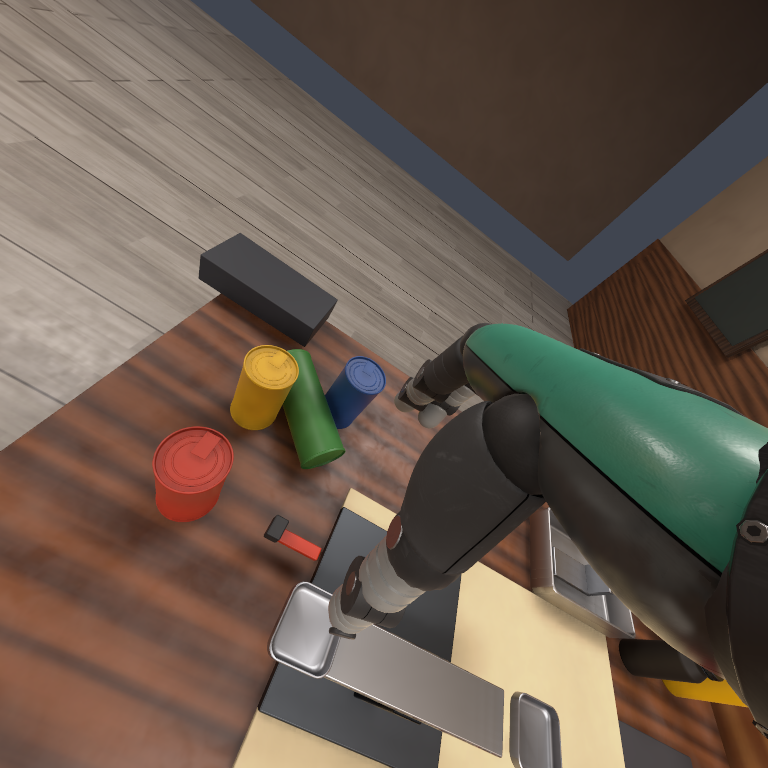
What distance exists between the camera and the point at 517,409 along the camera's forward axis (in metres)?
0.091

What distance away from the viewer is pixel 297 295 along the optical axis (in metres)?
0.538

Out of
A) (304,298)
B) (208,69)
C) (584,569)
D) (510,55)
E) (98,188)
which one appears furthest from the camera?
(510,55)

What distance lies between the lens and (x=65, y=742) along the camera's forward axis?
239mm

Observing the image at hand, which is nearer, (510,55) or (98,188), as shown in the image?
(98,188)

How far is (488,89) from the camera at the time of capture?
13.417 ft

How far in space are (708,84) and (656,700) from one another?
228.58 inches

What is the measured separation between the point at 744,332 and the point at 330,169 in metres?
3.083

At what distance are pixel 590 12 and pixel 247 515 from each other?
5711mm

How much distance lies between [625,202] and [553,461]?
6.011m

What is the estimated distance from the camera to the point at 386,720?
1.076ft

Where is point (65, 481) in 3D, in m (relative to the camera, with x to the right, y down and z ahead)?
(-0.313, 0.096, 0.315)

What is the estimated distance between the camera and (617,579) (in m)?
0.065

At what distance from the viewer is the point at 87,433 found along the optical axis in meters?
0.343

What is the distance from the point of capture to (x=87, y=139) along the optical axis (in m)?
1.574

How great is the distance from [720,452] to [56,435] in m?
0.484

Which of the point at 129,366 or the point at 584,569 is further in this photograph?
the point at 584,569

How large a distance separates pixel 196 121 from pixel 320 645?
2.941m

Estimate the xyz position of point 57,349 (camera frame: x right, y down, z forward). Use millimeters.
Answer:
(-1059, -112, 1039)

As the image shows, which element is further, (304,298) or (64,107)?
(64,107)

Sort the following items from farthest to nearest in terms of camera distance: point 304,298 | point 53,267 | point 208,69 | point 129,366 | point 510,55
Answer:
point 510,55
point 208,69
point 53,267
point 304,298
point 129,366

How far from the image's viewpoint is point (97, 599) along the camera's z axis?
0.932 ft

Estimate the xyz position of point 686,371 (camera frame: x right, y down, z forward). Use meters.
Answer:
(1.974, -0.082, 2.090)
